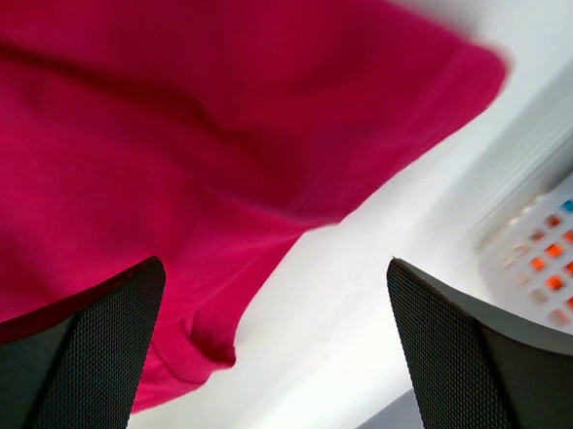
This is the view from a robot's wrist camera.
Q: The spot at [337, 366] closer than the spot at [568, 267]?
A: Nope.
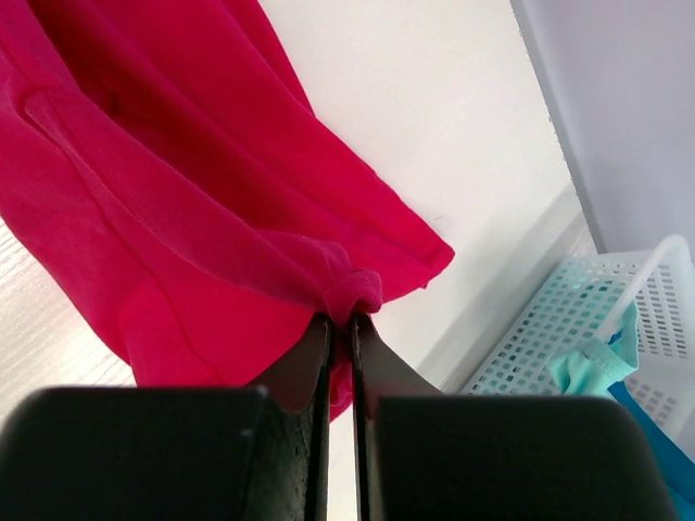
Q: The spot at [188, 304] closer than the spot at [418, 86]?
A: Yep.
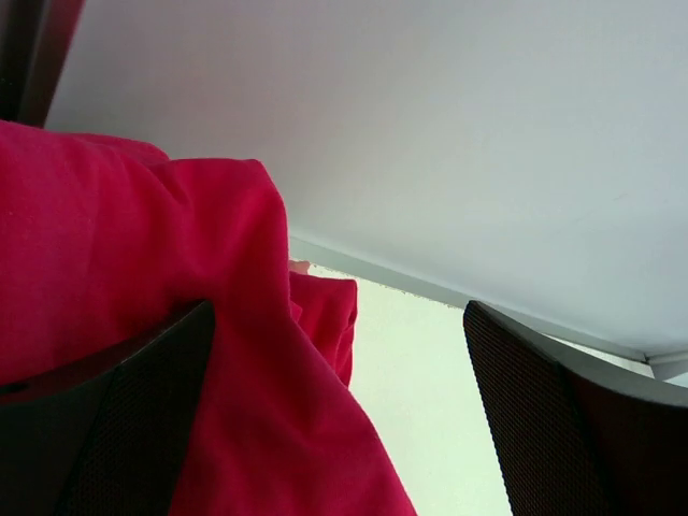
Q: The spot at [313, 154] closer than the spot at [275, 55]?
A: Nope.
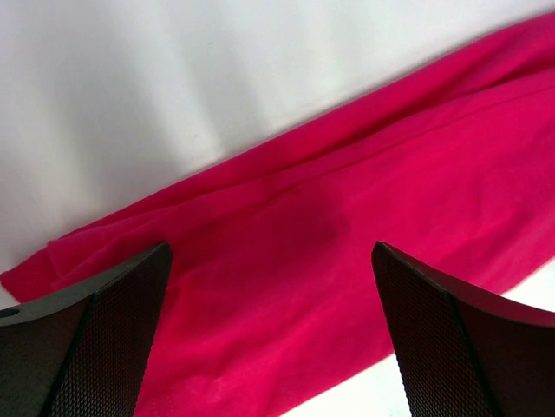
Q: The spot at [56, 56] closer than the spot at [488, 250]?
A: Yep.
